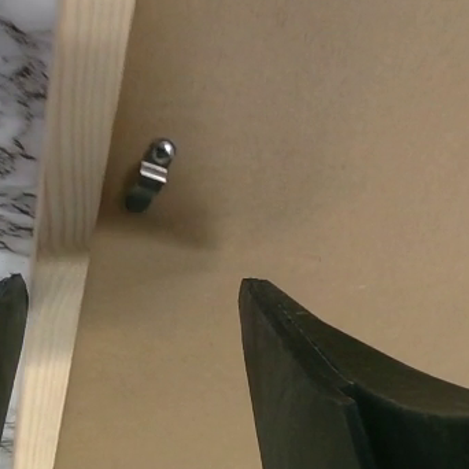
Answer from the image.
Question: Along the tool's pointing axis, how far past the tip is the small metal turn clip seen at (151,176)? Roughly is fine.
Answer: About 2cm.

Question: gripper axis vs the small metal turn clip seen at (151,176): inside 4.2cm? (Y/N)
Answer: Y.

